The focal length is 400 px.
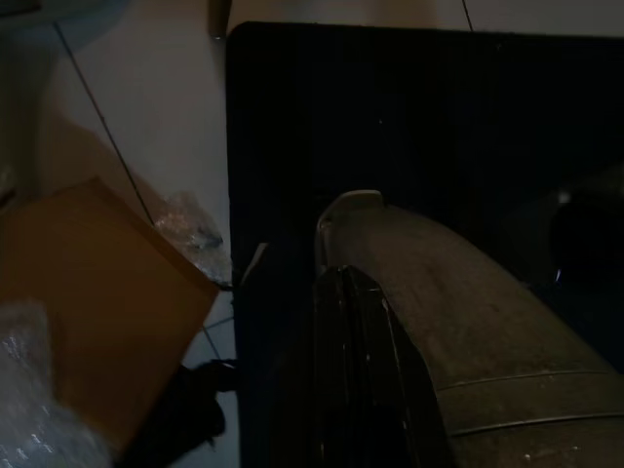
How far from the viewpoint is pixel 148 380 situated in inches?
16.62

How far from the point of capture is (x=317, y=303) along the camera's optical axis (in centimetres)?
9.1

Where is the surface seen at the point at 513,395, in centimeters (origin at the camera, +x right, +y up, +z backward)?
(4.9, -4.1, -9.8)

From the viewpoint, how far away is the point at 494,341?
112 mm

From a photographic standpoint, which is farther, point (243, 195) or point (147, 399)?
point (243, 195)

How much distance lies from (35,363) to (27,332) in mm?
24

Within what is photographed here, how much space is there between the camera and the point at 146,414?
1.316 ft

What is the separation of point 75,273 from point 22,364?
14.8cm

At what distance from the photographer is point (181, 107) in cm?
60.5

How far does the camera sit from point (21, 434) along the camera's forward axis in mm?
307

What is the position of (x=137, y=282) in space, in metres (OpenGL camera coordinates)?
(-0.214, -0.063, -0.482)

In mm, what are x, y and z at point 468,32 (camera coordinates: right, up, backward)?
(262, 337, -683)

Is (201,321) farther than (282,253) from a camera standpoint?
No

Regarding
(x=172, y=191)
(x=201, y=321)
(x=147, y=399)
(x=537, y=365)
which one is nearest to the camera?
(x=537, y=365)

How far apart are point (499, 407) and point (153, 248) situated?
1.645ft

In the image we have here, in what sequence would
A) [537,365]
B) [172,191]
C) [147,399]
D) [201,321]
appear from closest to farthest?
[537,365] < [147,399] < [201,321] < [172,191]

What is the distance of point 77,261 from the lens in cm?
43.9

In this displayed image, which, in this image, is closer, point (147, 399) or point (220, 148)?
point (147, 399)

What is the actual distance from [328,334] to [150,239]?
0.501 metres

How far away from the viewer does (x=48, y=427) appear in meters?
0.324

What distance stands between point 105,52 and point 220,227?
0.304 m

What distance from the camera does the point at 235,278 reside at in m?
0.652

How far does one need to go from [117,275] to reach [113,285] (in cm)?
1.4
